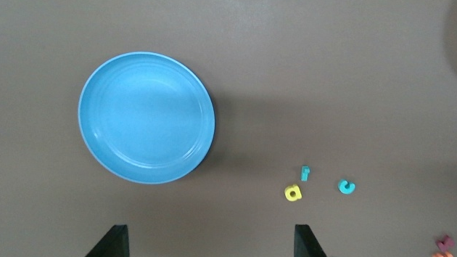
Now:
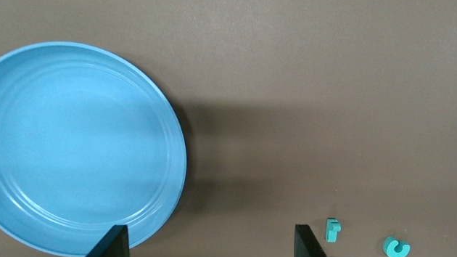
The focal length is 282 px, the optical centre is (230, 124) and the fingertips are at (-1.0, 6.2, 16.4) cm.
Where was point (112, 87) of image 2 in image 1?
[169, 79]
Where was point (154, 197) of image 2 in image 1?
[190, 151]
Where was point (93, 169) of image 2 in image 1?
[153, 131]
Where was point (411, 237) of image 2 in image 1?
[356, 179]
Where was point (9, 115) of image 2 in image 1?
[105, 95]
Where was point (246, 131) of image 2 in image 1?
[253, 111]
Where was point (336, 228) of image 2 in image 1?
[306, 171]
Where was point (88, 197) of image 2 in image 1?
[148, 148]
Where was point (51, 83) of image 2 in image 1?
[131, 75]
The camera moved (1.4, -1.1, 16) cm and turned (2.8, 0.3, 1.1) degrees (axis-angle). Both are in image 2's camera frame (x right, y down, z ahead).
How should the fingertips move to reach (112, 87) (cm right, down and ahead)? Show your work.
Same point in image 1: (169, 79)
Lens distortion: small
With the camera's turn undone = (169, 79) rotated by (-2.8, -0.3, -1.1) degrees = (167, 94)
Parallax in x = 167 − 112 = 55 px
Pixels from centre = 167 − 230 = -63 px
Depth = (focal length × move right − pixels from centre × move ahead) / parallax = (282 × 1.4 − (-63) × 16) / 55 = (394.8 − (-1008)) / 55 = 1402.8 / 55 = 25.5 cm
Right of the camera = (x − centre x) × depth / focal length = (112 − 230) × 25.5 / 282 = -10.7 cm
Down from the camera = (y − centre y) × depth / focal length = (87 − 124) × 25.5 / 282 = -3.3 cm
From the fingertips = (right, down, depth) − fingertips = (-10.7, -3.3, 25.5) − (-1.0, 6.2, 16.4) = (-9.7, -9.5, 9.1) cm
Between the fingers? no
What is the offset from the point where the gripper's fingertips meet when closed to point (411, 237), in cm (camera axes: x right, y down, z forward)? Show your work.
Same point in image 1: (356, 179)
Lens distortion: small
With the camera's turn undone = (356, 179) rotated by (-2.8, -0.3, -1.1) degrees = (357, 191)
Parallax in x = 357 − 411 = -54 px
Pixels from centre = 357 − 230 = 127 px
Depth = (focal length × move right − pixels from centre × move ahead) / parallax = (282 × 1.4 − 127 × 16) / (-54) = (394.8 − 2032) / (-54) = -1637.2 / (-54) = 30.3 cm
Right of the camera ≈ 19.7 cm
Down from the camera ≈ 12.4 cm
From the fingertips = (right, down, depth) − fingertips = (19.7, 12.4, 30.3) − (-1.0, 6.2, 16.4) = (20.7, 6.2, 13.9) cm
Between the fingers? no
